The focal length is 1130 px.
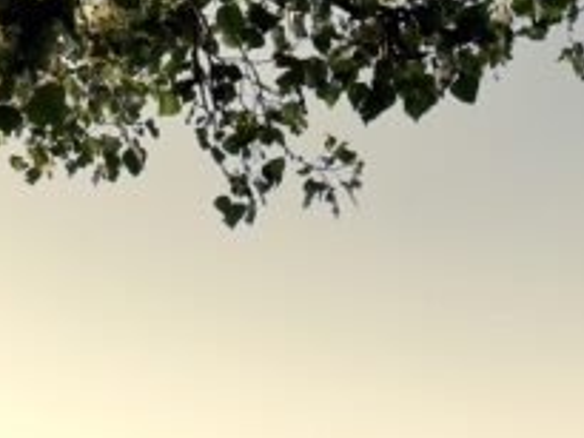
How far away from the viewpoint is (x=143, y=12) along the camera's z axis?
7.18m

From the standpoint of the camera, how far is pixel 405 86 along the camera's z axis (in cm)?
578

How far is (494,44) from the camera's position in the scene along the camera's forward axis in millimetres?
6646

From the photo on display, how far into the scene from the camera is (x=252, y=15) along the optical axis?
6122 millimetres

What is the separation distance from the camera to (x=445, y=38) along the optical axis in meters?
5.81

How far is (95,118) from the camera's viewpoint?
8527 mm

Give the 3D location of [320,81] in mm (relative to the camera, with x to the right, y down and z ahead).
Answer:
(124, -700, 5949)

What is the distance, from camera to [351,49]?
6.01 meters

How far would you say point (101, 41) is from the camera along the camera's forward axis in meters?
7.67

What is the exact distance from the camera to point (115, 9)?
843 cm
